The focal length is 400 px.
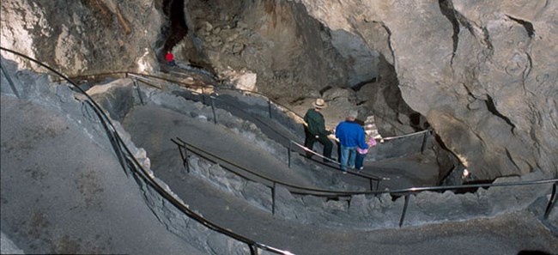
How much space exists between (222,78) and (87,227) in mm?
14858

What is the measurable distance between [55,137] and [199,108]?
13.2ft

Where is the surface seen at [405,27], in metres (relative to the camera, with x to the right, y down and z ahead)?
(2.74, -2.15, 8.70)

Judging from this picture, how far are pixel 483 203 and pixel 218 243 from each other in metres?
4.16

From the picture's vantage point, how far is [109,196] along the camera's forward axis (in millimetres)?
5047

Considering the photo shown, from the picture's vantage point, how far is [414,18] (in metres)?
8.47

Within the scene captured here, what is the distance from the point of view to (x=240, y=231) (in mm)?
6262

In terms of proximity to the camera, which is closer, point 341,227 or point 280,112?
point 341,227

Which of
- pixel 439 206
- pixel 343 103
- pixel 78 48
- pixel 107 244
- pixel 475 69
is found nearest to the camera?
pixel 107 244

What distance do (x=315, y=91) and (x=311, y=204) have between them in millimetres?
13476

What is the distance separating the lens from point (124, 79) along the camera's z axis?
30.1ft

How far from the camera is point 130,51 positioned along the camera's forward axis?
13.3 meters

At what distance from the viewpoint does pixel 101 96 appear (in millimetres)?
8312

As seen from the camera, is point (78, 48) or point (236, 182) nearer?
point (236, 182)

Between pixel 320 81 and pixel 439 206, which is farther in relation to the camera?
pixel 320 81

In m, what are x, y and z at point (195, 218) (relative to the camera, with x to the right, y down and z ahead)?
(-0.99, 1.07, 4.75)

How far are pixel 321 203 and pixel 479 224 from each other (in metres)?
2.44

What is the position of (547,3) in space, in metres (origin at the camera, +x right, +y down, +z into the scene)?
(3.73, -1.72, 5.59)

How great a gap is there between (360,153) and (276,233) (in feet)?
11.0

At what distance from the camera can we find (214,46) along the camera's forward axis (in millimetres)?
20469

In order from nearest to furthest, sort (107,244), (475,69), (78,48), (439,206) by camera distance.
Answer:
(107,244)
(439,206)
(475,69)
(78,48)

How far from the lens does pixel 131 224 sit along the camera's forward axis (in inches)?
195
